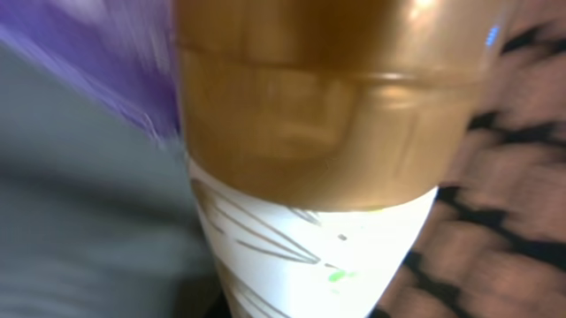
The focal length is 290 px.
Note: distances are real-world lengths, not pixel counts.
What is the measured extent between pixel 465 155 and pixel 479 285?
13.6cm

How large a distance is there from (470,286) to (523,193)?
98 mm

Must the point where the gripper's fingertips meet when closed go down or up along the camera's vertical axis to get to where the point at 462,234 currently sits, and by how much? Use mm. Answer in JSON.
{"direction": "down", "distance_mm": 31}

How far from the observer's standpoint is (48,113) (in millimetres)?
167

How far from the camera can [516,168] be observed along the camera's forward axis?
23.7 cm

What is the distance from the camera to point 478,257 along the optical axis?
25.8cm

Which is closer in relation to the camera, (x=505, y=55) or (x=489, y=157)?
(x=505, y=55)

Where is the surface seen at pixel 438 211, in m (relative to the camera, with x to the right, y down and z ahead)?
(0.127, 0.043, 0.237)

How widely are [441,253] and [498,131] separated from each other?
0.367 feet

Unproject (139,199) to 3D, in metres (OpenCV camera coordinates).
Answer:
(-0.098, 0.026, 0.193)

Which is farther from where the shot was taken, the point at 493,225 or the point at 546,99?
the point at 493,225

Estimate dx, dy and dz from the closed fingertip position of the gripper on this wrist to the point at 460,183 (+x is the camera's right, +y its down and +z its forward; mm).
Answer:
(144, -15, 137)

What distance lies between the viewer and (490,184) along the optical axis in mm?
237

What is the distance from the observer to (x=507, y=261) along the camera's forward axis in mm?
263

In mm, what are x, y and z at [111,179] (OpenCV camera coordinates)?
(-112, 13, 186)

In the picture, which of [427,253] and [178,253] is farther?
[427,253]

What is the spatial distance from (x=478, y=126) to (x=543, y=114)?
0.188 feet

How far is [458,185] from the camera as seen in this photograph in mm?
232

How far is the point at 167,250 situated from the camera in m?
0.206

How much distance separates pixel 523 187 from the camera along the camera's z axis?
0.800 feet

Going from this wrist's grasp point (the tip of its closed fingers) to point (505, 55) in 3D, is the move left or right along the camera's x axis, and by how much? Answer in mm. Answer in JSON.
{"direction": "right", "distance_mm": 162}

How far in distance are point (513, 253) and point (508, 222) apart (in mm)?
34

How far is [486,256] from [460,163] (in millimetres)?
102

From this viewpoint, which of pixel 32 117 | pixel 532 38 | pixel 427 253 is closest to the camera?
pixel 32 117

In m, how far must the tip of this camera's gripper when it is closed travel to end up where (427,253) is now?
0.203

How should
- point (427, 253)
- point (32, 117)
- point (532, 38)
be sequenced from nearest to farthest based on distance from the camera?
point (32, 117)
point (532, 38)
point (427, 253)

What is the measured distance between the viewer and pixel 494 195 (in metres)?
0.242
